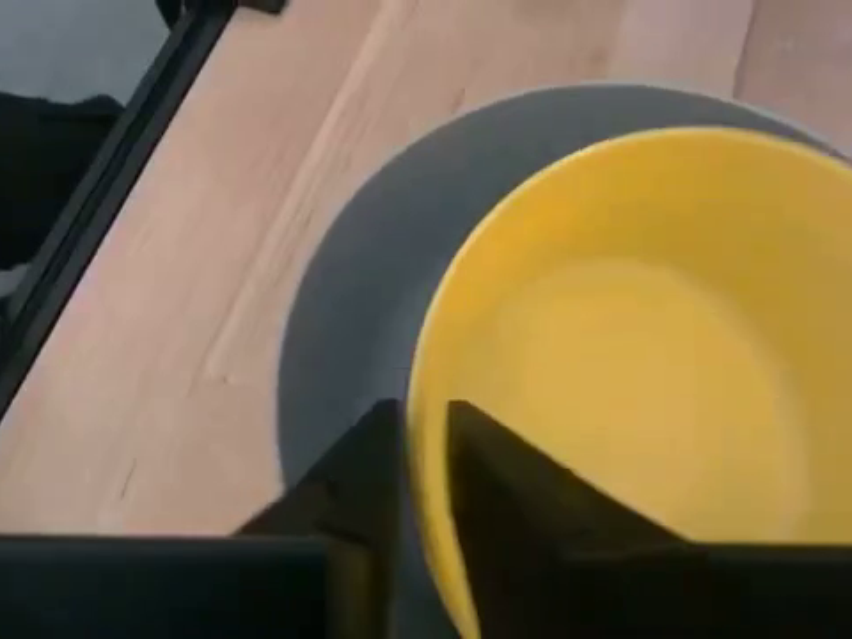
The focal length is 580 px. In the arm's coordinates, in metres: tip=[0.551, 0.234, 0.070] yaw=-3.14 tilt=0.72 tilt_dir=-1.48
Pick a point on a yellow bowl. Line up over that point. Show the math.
Yellow bowl: pixel (687, 320)
Where the gripper would land: (429, 466)
Offset right in the picture ≈ 0.065 m
Offset up in the picture ≈ 0.030 m
Picture right, in the arm's axes = (cos(yaw), sin(yaw)) = (cos(-3.14), sin(-3.14)) = (-1.000, -0.002)
Picture up, in the arm's axes = (-sin(yaw), cos(yaw)) = (0.002, -1.000)
Move = offset right · picture right + offset up · picture up = 0.065 · (-1.000, -0.002) + 0.030 · (0.002, -1.000) = (-0.065, -0.030) m
New position = tip + move = (0.551, 0.234) + (-0.065, -0.030) = (0.486, 0.204) m
Length of the move = √((-0.065)² + (-0.030)²) = 0.072 m
Lined up before moving (within 0.02 m)? 0.072 ≥ 0.02, so no
